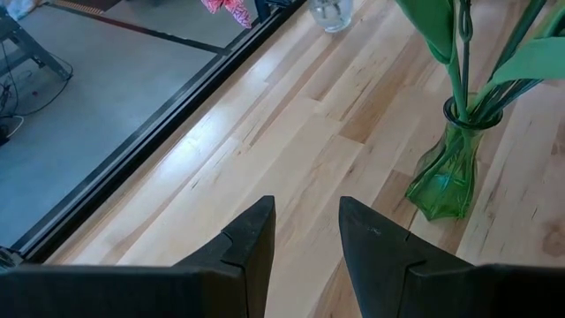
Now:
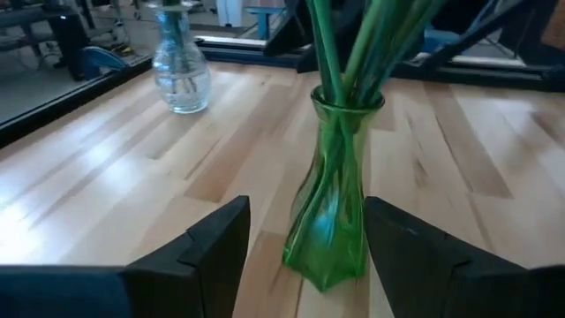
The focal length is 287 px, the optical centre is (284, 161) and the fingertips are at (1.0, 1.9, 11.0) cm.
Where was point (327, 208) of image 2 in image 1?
[444, 170]
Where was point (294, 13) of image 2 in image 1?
out of view
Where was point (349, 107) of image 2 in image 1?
[469, 123]
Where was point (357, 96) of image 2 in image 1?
[477, 117]
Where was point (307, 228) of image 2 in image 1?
[427, 180]
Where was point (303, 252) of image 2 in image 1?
[421, 193]
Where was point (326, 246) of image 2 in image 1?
[439, 193]
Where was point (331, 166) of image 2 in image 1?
[451, 149]
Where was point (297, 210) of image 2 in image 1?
[422, 167]
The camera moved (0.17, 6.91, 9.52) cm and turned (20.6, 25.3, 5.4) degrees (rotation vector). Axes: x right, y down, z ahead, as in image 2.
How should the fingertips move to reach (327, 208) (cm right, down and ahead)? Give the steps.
Same point in image 1: (444, 170)
Lens distortion: small
Corrected for the turn = (444, 170) rotated by (-20.6, -25.3, -5.4) degrees = (312, 263)
Disparity in y = 263 - 208 = 55 px
Pixels from centre = 263 - 161 = 102 px
Depth = (focal length × move down - pixels from centre × move ahead) / disparity = (287 × 6.91 - 102 × 9.52) / 55 = (1983.17 - 971.04) / 55 = 1012.13 / 55 = 18.4 cm
Right of the camera = (x - centre x) × depth / focal length = (327 - 284) × 18.4 / 287 = 2.8 cm
Down from the camera = (y - centre y) × depth / focal length = (208 - 161) × 18.4 / 287 = 3.0 cm
From the fingertips = (right, down, depth) - fingertips = (2.8, 3.0, 18.4) - (1.0, 1.9, 11.0) = (1.8, 1.1, 7.4) cm
Is that point where the fingertips would close? no
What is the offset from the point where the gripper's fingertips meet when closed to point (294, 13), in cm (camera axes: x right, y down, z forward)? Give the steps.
Same point in image 1: out of view, so can't triangulate
Depth by eye ≈ 30.0 cm
Right of the camera = (x - centre x) × depth / focal length = (294 - 284) × 30.0 / 287 = 1.0 cm
Down from the camera = (y - centre y) × depth / focal length = (13 - 161) × 30.0 / 287 = -15.5 cm
From the fingertips = (right, down, depth) - fingertips = (1.0, -15.5, 30.0) - (1.0, 1.9, 11.0) = (0.0, -17.4, 19.0) cm
Is that point where the fingertips would close? no
